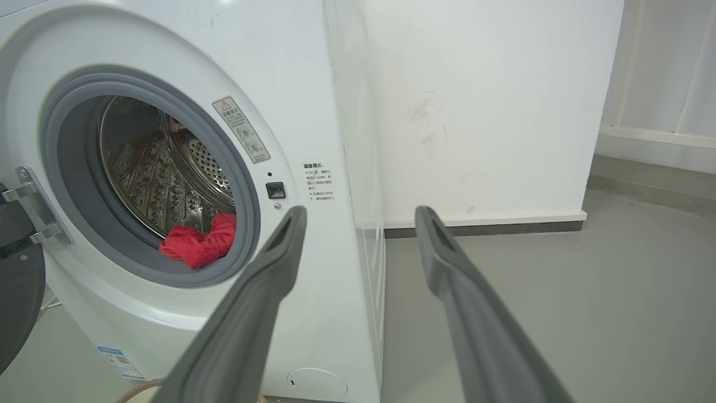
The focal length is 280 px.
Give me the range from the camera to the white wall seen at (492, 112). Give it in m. 0.829
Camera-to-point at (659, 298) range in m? 0.655
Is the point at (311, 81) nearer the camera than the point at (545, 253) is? yes
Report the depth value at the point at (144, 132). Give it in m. 0.617
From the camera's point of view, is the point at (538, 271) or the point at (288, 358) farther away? point at (538, 271)
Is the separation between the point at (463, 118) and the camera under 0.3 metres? no
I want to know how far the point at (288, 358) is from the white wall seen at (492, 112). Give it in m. 0.833
